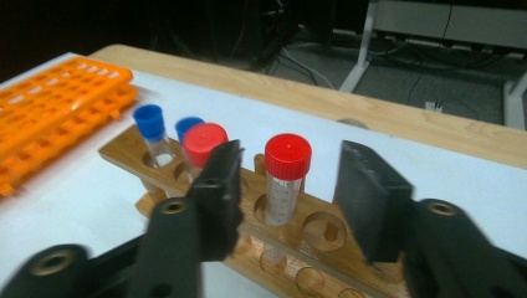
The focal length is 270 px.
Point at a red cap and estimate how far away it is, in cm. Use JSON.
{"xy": [287, 148], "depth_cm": 11.8}
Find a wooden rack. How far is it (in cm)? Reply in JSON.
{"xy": [325, 270], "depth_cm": 13.3}
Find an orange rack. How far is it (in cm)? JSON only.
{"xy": [66, 101], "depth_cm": 31.6}
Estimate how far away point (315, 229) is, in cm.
14.5
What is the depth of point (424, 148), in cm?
29.3
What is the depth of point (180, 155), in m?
0.183
